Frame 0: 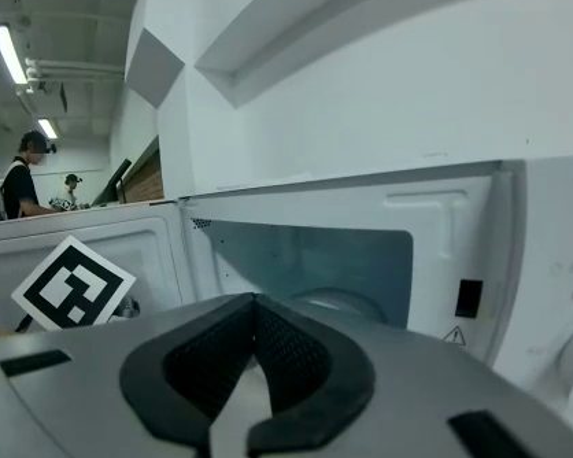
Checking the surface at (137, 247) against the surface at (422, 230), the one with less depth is the surface at (422, 230).
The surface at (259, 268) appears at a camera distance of 0.44 meters.
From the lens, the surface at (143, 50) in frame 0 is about 0.48 meters away.
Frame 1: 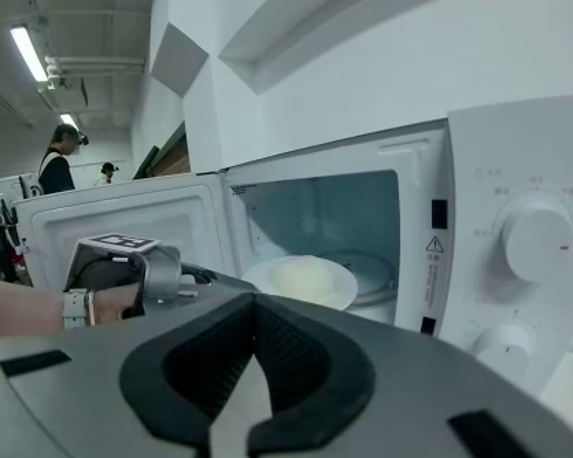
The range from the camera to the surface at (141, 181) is 0.27 meters.
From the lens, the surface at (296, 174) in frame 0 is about 0.58 meters away.
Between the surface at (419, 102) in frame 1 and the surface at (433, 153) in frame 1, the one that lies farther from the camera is the surface at (419, 102) in frame 1.
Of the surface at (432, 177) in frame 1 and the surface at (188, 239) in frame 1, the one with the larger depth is the surface at (188, 239) in frame 1.
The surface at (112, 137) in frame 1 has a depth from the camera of 3.92 meters.
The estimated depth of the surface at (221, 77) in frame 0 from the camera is 0.62 meters.
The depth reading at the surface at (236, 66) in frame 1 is 0.65 meters.
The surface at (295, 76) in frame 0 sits 0.49 meters from the camera.
